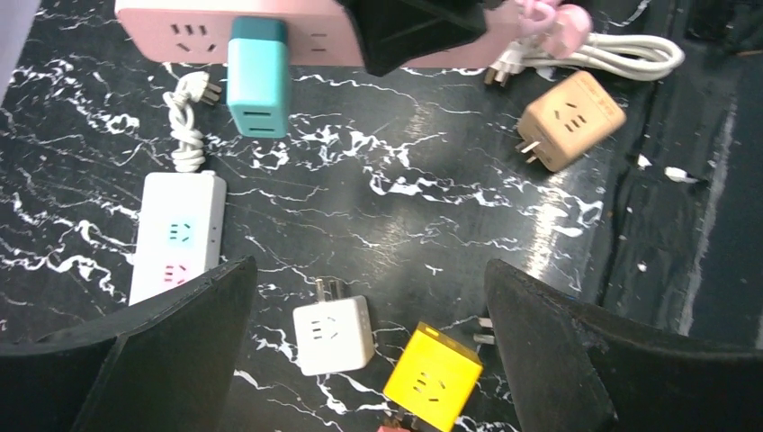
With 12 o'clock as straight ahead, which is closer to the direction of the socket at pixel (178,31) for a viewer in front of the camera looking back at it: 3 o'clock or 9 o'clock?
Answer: 3 o'clock.
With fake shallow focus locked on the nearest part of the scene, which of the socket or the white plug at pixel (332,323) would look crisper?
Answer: The socket.
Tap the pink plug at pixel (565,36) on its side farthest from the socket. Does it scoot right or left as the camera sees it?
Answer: Left.
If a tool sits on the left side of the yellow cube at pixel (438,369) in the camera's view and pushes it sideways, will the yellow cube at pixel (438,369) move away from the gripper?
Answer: Yes.
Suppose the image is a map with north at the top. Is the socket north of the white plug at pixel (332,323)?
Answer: Yes.
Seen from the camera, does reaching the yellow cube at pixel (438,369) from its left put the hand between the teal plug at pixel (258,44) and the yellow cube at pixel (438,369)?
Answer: Yes.
